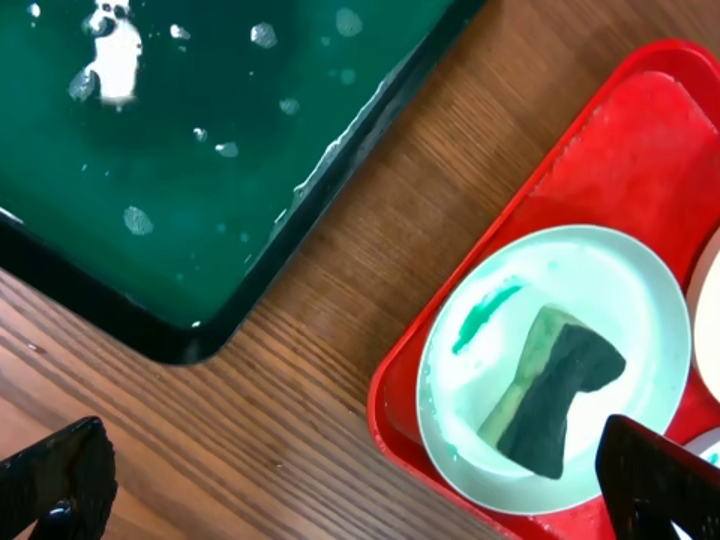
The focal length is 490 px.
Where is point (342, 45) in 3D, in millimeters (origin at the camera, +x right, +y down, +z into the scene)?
(-9, -114, 248)

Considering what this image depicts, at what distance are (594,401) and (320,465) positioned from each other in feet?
0.612

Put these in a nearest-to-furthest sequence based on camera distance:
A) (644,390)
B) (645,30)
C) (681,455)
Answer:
1. (681,455)
2. (645,30)
3. (644,390)

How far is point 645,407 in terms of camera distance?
1.067 ft

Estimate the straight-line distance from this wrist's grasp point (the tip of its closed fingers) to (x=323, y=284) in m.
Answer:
0.180

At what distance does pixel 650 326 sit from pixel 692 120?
0.433 ft

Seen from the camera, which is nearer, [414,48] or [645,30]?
[414,48]

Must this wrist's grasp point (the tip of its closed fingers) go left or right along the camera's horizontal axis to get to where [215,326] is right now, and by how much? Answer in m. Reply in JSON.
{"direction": "left", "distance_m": 0.075}

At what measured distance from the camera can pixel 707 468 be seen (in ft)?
0.234

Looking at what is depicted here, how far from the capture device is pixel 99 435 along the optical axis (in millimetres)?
91

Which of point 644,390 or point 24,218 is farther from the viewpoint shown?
point 644,390

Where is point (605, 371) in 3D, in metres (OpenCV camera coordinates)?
(0.144, 0.060, 0.286)

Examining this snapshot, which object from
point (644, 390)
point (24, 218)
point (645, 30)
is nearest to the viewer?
point (24, 218)

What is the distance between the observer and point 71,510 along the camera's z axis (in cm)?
8.2

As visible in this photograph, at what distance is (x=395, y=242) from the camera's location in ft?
0.908

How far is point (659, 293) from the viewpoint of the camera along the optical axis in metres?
0.306

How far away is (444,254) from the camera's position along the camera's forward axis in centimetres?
28.5

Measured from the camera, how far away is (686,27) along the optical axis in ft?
0.955

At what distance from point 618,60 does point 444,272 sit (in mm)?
161

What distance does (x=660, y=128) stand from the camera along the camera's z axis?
0.298 meters

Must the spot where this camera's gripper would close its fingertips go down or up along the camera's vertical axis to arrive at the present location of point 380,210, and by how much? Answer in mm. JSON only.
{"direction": "up", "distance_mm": 67}

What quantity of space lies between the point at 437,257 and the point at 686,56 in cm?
18.6

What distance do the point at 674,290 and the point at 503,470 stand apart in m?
0.156

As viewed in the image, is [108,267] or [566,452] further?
[566,452]

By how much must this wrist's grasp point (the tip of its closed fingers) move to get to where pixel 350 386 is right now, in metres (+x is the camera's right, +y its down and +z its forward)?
(-0.004, 0.035, 0.193)

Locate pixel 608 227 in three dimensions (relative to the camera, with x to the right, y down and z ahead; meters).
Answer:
(0.155, -0.027, 0.304)

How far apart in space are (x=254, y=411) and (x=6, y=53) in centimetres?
21.4
